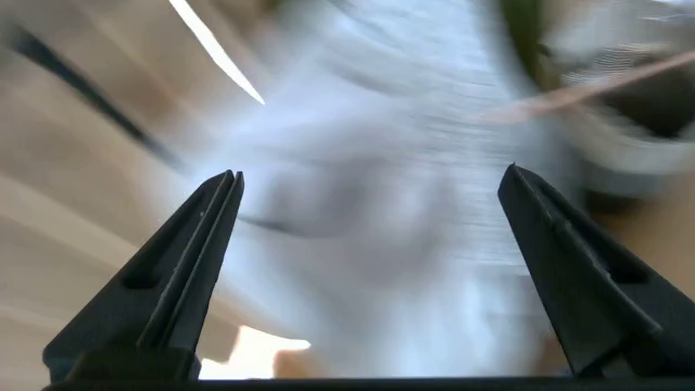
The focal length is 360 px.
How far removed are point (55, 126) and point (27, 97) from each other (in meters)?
0.057

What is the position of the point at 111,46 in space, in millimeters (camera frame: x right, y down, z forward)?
(-382, -258, 588)

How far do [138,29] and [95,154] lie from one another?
251 millimetres

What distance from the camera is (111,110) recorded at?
1.463 feet

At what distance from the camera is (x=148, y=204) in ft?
2.536

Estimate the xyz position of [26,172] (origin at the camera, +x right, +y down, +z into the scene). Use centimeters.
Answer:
(-52.3, -4.7, 59.0)

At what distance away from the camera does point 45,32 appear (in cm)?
52.3

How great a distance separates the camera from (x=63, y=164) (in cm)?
62.8

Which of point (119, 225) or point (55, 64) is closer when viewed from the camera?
point (55, 64)

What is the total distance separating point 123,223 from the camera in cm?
73.8

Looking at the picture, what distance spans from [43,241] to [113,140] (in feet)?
0.903

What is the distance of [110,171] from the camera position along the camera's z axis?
0.693 m

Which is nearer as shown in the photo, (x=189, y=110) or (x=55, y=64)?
(x=55, y=64)

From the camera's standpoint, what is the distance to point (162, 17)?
556 millimetres

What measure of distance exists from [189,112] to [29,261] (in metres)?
0.445

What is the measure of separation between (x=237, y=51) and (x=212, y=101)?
12.5 cm

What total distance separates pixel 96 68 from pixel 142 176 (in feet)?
0.768

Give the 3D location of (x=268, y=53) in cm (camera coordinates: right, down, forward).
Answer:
(-13.6, -27.8, 67.0)

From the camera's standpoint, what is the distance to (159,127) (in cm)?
68.6

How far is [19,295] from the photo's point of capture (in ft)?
2.416
